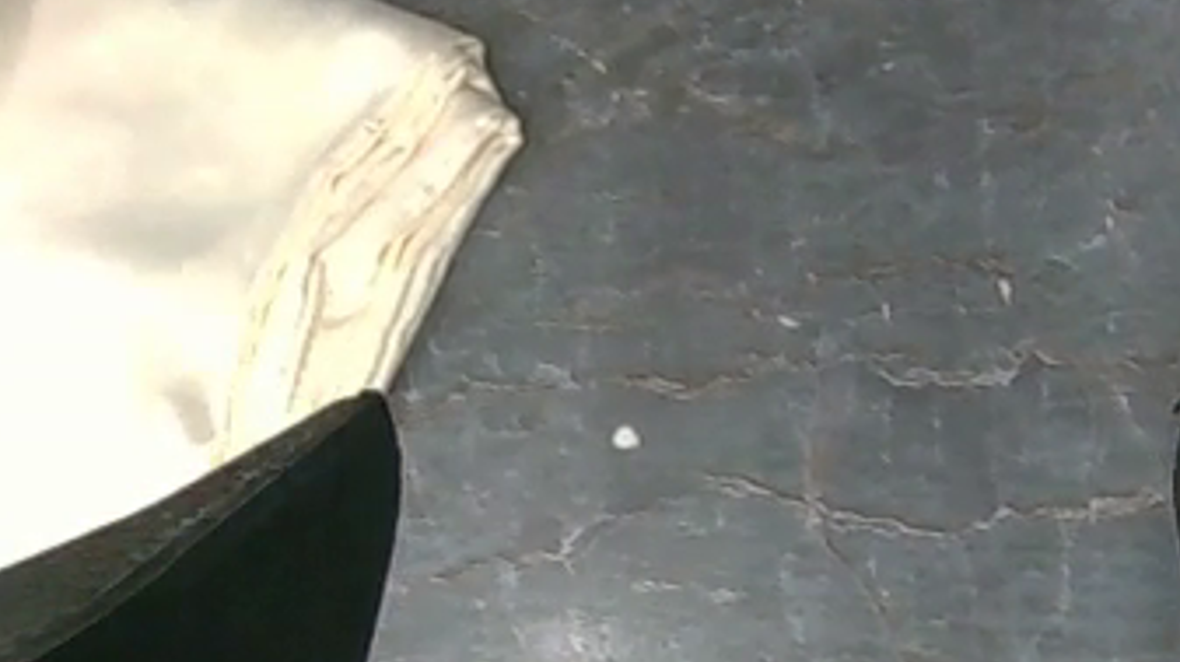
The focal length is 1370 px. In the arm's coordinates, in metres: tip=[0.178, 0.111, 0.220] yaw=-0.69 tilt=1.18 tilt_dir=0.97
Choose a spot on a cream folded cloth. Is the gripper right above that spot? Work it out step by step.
Cream folded cloth: at (64, 253)
Where the gripper would land: (964, 581)
Error right in the image: about -0.269 m
Error up in the image: about 0.102 m
Image right, in the arm's axes = (cos(yaw), sin(yaw)) = (cos(-0.69), sin(-0.69)) = (0.771, -0.637)
Image up, in the arm's axes = (-sin(yaw), cos(yaw)) = (0.637, 0.771)
Move = error right * image right + error up * image up = -0.269 * (0.771, -0.637) + 0.102 * (0.637, 0.771) = (-0.142, 0.250) m
New position = tip + move = (0.178, 0.111) + (-0.142, 0.250) = (0.036, 0.361) m
Length of the move = sqrt((-0.142)^2 + 0.250^2) = 0.288 m
Lined up (within 0.02 m)? 0.288 >= 0.02, so no
